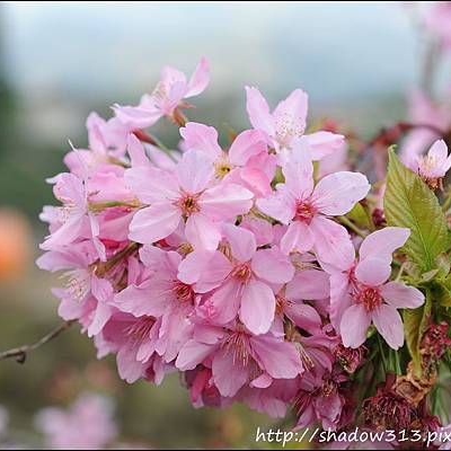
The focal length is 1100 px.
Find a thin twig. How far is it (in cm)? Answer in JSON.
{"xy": [27, 348], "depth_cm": 36.1}
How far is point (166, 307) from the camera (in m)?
0.299
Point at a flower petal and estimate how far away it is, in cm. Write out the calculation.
Location: (341, 192)
Edges: (315, 204), (368, 180)
Span in the image = √((368 − 315)² + (204 − 180)²) = 58 px
Actual span ≈ 1.5 cm
Distance = focal length × actual span ÷ span in the image = 1100 × 1.5 ÷ 58 = 28.4 cm
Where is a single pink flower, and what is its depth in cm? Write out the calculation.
Location: (184, 202)
Edges: (139, 200), (250, 202)
Span in the image = √((250 − 139)² + (202 − 200)²) = 111 px
Actual span ≈ 2.9 cm
Distance = focal length × actual span ÷ span in the image = 1100 × 2.9 ÷ 111 = 28.7 cm
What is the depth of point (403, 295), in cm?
29.3
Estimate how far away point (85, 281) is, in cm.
31.8
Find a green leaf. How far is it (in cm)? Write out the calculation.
Location: (415, 214)
Edges: (389, 150), (436, 267)
Span in the image = √((436 − 389)² + (267 − 150)²) = 126 px
Actual span ≈ 3.5 cm
Distance = focal length × actual span ÷ span in the image = 1100 × 3.5 ÷ 126 = 30.6 cm
